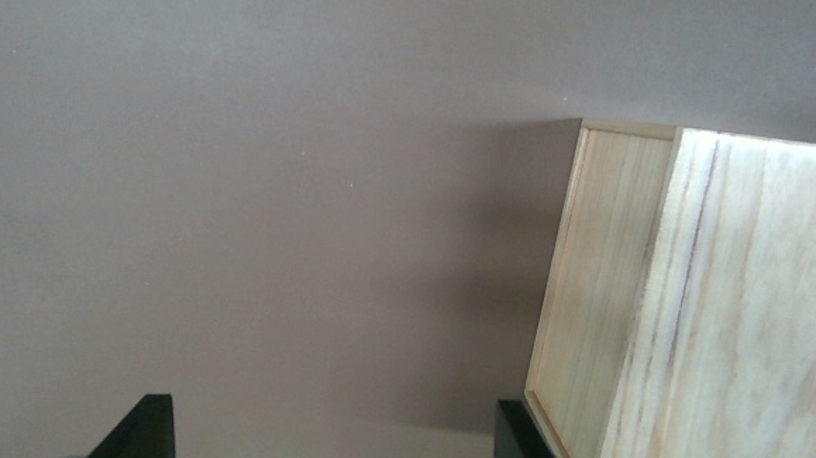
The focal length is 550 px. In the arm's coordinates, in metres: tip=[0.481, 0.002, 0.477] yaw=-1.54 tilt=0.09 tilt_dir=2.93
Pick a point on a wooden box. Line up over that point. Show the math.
Wooden box: pixel (675, 361)
Where the gripper would land: (369, 203)
Error right in the picture ~ 0.256 m
Error up in the picture ~ -0.107 m
Picture right, in the arm's axes = (cos(yaw), sin(yaw)) = (cos(-1.54), sin(-1.54)) = (0.031, -1.000)
Picture up, in the arm's axes = (-sin(yaw), cos(yaw)) = (1.000, 0.031)
Move = error right * picture right + error up * picture up = 0.256 * (0.031, -1.000) + (-0.107) * (1.000, 0.031) = (-0.099, -0.259) m
Target = tip + move = (0.481, 0.002) + (-0.099, -0.259) = (0.382, -0.257) m
Length of the move = sqrt((-0.099)**2 + (-0.259)**2) = 0.277 m
Lined up already (within 0.02 m)? 0.277 >= 0.02, so no
